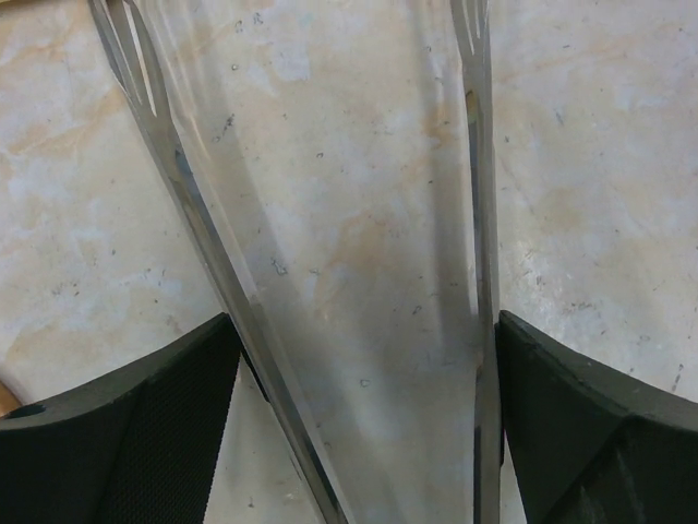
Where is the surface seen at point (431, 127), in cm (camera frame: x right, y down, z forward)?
(2.8, -4.6, 15.8)

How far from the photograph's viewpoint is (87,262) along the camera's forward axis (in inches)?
6.33

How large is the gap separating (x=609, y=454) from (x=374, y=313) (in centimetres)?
8.6

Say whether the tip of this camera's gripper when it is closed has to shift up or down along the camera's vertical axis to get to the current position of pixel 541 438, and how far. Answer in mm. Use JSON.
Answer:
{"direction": "down", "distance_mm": 21}

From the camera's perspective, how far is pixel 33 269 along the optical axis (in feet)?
0.530

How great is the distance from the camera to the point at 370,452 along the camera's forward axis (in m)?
0.150

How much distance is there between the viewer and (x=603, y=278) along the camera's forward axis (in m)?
0.151

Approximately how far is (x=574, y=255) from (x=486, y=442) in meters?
0.067

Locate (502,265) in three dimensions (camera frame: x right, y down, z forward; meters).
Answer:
(0.050, 0.001, 0.153)

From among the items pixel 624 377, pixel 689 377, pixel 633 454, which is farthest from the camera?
pixel 689 377

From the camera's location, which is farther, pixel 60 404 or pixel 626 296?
pixel 626 296

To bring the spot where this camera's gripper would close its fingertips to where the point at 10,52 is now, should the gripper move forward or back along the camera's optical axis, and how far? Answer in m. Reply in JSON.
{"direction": "forward", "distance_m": 0.020}

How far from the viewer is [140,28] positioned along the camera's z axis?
0.551ft

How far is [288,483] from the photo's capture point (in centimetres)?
15.1

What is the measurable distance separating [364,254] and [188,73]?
8.8cm

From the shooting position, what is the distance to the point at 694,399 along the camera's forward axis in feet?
0.479

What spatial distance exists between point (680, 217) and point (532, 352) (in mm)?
85

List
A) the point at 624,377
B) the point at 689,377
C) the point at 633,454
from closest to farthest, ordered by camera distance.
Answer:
1. the point at 633,454
2. the point at 624,377
3. the point at 689,377

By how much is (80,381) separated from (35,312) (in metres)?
0.028

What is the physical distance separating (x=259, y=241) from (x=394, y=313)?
2.00 inches

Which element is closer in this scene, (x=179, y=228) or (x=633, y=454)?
(x=633, y=454)

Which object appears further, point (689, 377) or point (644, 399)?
point (689, 377)

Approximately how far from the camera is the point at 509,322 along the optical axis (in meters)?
0.134

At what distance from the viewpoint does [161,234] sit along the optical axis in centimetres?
16.0

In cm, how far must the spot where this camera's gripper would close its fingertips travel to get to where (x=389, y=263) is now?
2.1

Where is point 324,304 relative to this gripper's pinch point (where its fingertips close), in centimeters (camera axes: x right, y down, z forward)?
(-1.3, -0.6, 0.6)

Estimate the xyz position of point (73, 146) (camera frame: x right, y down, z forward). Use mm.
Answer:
(-95, -40, 165)
